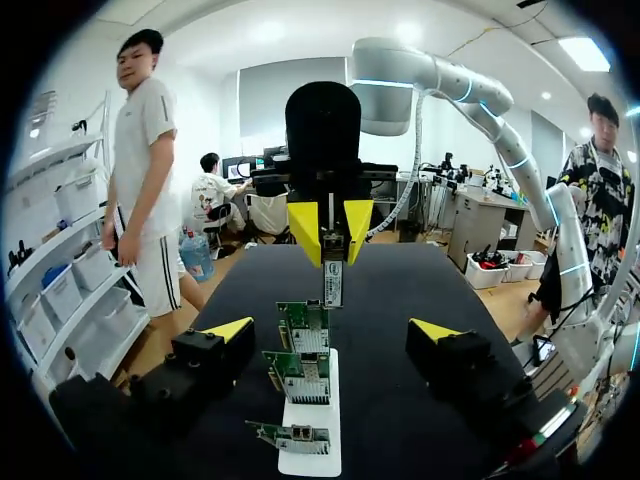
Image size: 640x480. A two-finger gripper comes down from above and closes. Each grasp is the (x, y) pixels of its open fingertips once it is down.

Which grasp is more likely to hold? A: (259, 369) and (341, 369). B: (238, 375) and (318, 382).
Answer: A

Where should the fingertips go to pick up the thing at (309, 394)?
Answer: [[258, 367], [343, 369]]

